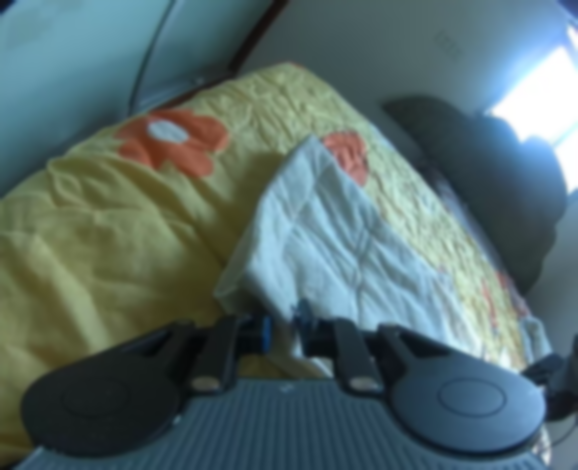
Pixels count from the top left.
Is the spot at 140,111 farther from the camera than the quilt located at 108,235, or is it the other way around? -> The spot at 140,111
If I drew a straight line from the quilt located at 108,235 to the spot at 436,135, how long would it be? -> About 154.1 cm
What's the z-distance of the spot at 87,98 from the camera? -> About 42.8 cm
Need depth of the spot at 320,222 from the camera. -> About 21.6 cm
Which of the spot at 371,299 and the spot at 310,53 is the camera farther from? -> The spot at 310,53
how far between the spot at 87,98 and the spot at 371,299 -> About 68.5 cm
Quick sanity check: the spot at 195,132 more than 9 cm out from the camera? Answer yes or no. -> Yes
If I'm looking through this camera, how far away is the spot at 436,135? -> About 121.9 cm
